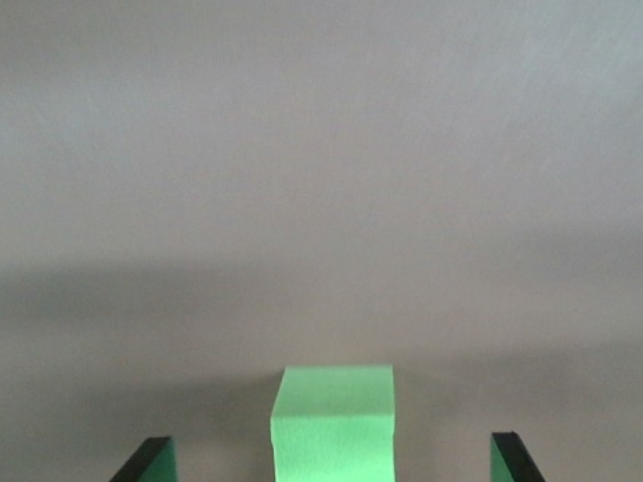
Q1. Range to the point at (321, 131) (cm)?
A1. 27.7 cm.

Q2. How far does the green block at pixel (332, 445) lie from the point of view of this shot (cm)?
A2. 25.1 cm.

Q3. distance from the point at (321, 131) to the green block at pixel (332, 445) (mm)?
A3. 155 mm.

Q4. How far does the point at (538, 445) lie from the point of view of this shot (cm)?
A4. 29.6 cm.

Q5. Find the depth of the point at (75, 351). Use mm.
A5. 302 mm.

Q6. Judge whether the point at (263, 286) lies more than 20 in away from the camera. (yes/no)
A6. No.

